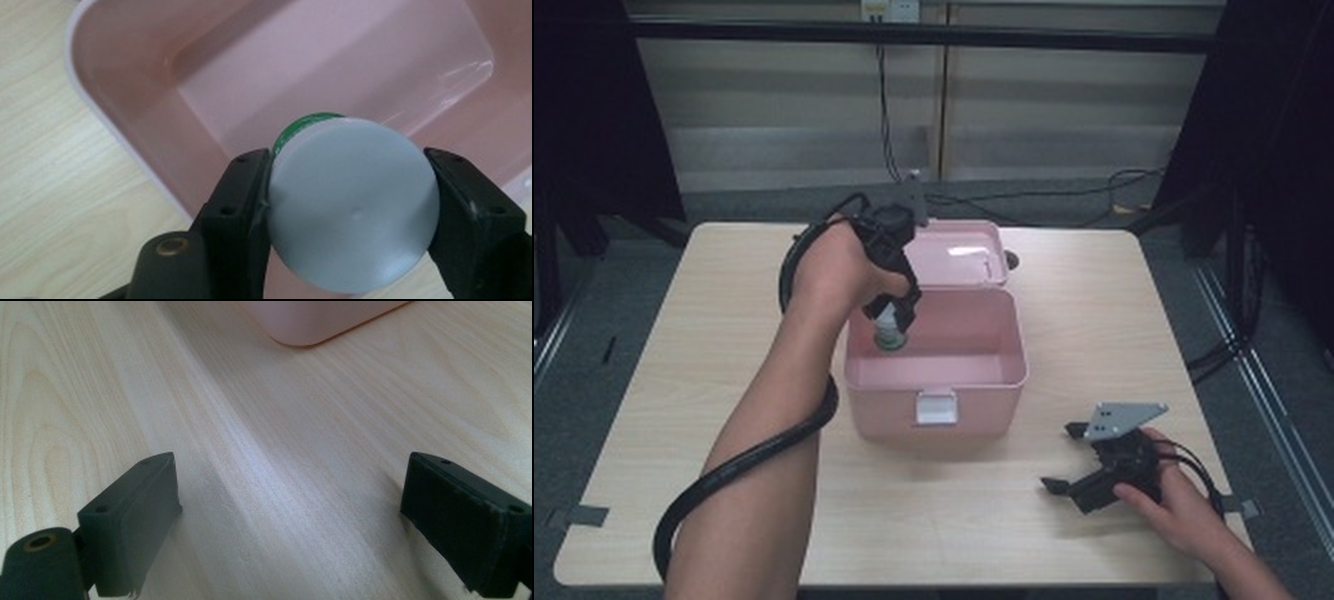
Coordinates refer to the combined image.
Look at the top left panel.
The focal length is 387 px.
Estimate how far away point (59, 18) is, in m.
0.25
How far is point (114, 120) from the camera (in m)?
0.15
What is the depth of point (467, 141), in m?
0.23
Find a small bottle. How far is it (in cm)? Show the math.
Position in the image: (348, 204)
Edge pixels: (341, 293), (365, 120)
Size in pixels = √((365 − 341)² + (293 − 120)²) = 175 px
Actual size ≈ 4.0 cm
Depth = focal length × actual size ÷ size in pixels = 387 × 4.0 ÷ 175 = 8.8 cm
